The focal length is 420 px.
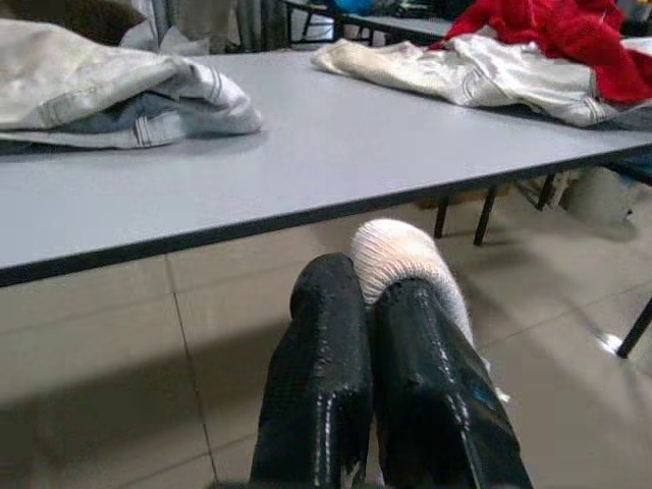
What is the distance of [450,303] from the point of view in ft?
0.262

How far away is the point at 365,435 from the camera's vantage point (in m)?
0.063

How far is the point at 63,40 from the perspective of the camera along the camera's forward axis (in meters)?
0.520

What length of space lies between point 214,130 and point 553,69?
49.1 centimetres

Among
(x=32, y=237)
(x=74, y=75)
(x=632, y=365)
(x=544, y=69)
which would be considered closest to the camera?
(x=32, y=237)

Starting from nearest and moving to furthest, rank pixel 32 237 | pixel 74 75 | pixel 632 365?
pixel 32 237 → pixel 74 75 → pixel 632 365

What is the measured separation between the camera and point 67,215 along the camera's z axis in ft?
1.084

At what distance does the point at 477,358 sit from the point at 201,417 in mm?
1009

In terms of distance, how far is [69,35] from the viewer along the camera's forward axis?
53.1cm

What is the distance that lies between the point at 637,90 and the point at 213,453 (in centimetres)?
98.1

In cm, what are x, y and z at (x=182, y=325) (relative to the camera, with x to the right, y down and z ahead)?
(-42.0, 22.5, 115.8)

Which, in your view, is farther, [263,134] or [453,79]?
[453,79]

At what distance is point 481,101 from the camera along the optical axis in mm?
616

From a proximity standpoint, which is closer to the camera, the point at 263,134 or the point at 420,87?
the point at 263,134

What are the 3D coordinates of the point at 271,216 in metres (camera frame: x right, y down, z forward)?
(-0.051, -0.023, 0.342)

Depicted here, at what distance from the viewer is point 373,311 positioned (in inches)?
3.09

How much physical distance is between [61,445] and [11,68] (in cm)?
76.1

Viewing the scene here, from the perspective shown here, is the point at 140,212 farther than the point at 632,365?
No

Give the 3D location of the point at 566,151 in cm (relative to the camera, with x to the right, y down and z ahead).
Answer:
(27.8, -11.2, 49.5)

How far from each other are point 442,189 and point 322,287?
13.97 inches

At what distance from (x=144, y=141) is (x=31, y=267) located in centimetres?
20.9

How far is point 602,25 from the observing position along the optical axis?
0.568m

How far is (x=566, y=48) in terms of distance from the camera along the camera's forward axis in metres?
0.602
